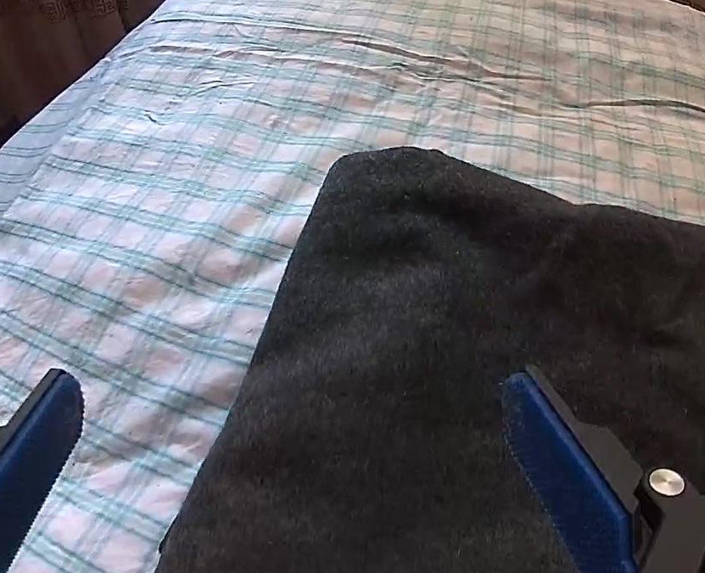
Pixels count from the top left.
What's the range from the camera to the point at (x=233, y=524), in m? Roughly is fine. Number only.
0.15
How much distance separates the camera from the point at (x=620, y=513), in m? Roughly is fine. Number only.
0.07
The point at (x=83, y=58) and the point at (x=131, y=53): which is further from the camera?
point at (x=83, y=58)
Estimate how far from the lens the point at (x=74, y=108) is. Give it in m. Roughly is fine. Number only.
0.46
